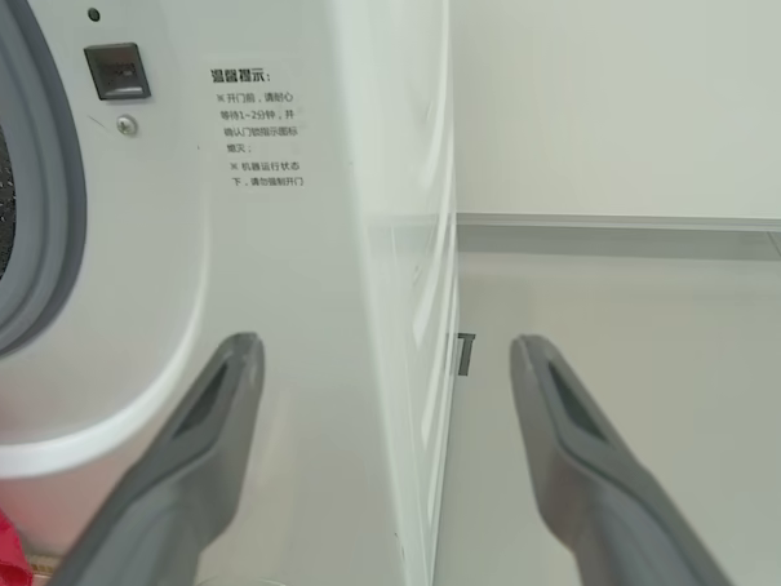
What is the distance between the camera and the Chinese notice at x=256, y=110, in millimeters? Approximately 220 millimeters
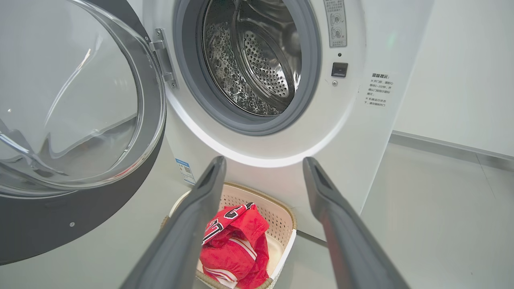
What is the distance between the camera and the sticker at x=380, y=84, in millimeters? Approximately 261 millimeters
